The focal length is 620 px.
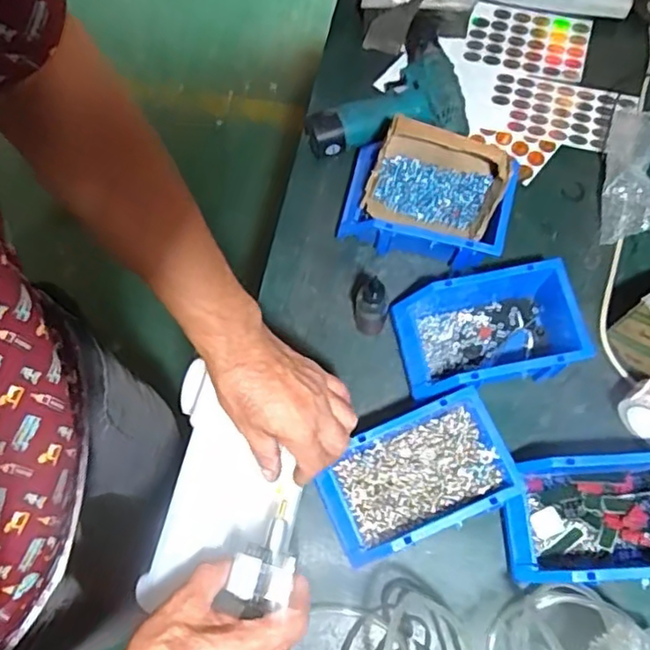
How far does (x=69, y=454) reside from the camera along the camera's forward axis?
38.9cm

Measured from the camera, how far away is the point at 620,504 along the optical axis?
2.007 ft

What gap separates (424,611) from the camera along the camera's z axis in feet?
2.00

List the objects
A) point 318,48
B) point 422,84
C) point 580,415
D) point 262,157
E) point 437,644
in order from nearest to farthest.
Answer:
1. point 437,644
2. point 580,415
3. point 422,84
4. point 262,157
5. point 318,48

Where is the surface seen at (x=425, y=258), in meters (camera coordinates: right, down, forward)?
(0.122, -0.080, 0.756)

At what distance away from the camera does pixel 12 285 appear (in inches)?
12.71

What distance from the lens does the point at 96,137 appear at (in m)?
0.40

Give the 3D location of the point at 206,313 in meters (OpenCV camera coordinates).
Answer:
(-0.088, -0.008, 0.462)

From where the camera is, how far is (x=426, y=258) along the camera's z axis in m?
0.76

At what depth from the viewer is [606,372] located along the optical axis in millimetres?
697

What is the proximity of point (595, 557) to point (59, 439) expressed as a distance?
0.52 meters

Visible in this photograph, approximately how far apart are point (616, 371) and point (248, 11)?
1730 mm

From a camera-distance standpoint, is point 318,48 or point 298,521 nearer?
point 298,521

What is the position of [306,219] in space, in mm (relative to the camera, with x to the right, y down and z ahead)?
(-22, -131, 783)

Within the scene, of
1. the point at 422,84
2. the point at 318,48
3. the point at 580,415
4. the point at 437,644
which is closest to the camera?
the point at 437,644

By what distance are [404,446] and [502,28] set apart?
61.2 cm

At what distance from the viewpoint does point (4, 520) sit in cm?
35.0

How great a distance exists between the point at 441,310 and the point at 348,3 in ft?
1.52

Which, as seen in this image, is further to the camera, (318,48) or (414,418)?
(318,48)

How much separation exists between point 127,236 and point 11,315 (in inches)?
4.95

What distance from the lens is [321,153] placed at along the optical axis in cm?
80.9

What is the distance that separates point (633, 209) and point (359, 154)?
1.086ft

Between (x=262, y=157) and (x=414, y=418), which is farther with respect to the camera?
(x=262, y=157)
